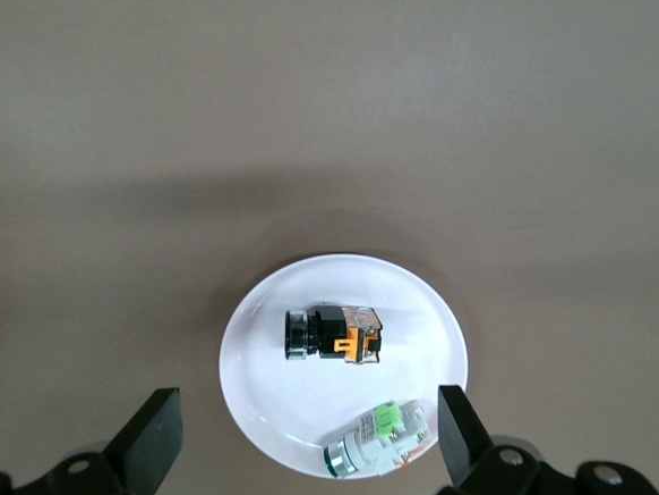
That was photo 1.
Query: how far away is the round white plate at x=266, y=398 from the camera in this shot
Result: 34.7 centimeters
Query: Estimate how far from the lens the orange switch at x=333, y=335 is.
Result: 29.6 centimeters
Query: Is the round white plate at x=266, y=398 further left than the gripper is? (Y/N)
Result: Y
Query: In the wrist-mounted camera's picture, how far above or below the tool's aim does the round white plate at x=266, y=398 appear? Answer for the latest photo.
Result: down by 9.0 centimeters
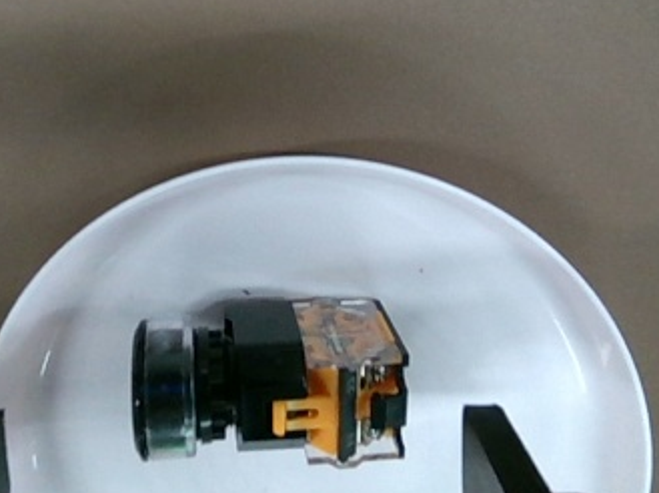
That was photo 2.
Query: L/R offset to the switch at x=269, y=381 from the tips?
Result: right by 0.7 centimeters
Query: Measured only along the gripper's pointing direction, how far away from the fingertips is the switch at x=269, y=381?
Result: 2.1 centimeters
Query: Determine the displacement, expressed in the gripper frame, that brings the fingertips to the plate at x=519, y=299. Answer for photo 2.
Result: right by 7.5 centimeters / up by 1.0 centimeters / forward by 4.8 centimeters
